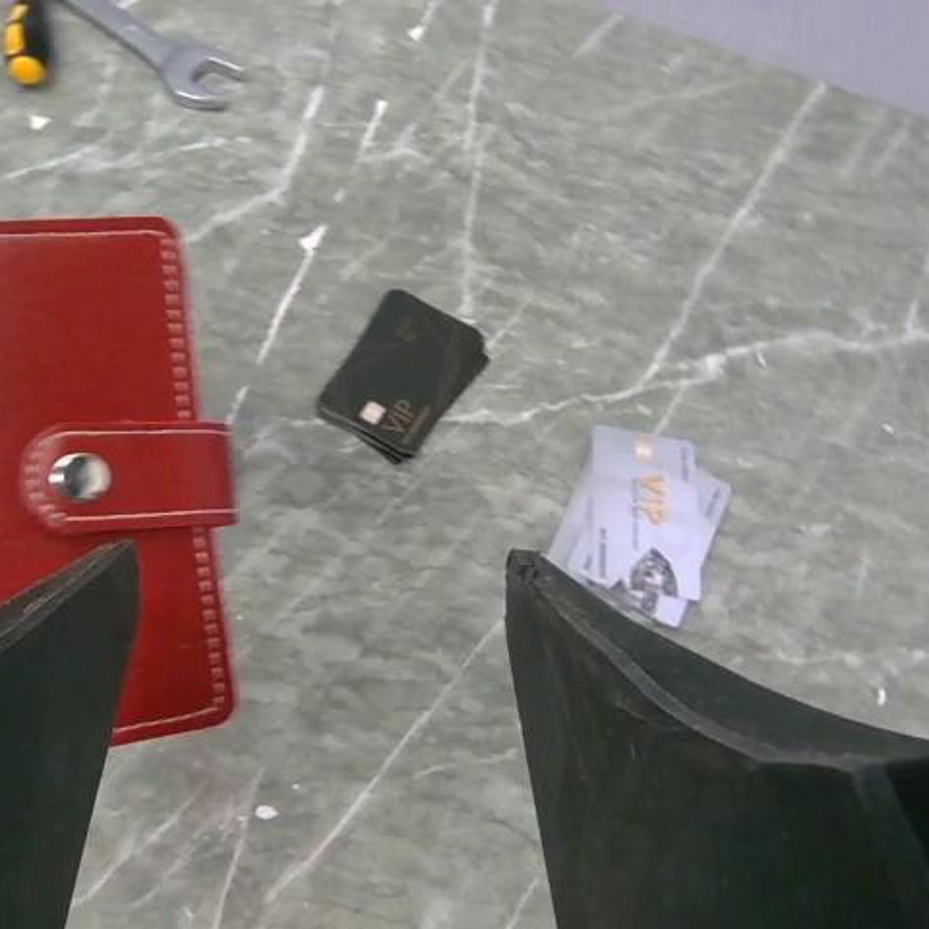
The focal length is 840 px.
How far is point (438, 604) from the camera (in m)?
0.389
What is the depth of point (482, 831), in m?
0.348
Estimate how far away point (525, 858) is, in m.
0.346
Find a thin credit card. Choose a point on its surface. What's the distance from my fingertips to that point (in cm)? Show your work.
Where the fingertips would meet: pixel (315, 566), depth ≈ 14.9 cm
Thin credit card: pixel (415, 359), depth ≈ 43.9 cm
Ahead = object depth - fingertip depth = 43.9 - 14.9 = 29.0 cm
Right of the fingertips ≈ 4.1 cm
Down from the fingertips ≈ -7.2 cm
Distance = sqrt(ahead^2 + right^2 + down^2) = sqrt(29.0^2 + 4.1^2 + (-7.2)^2) = 30.2 cm
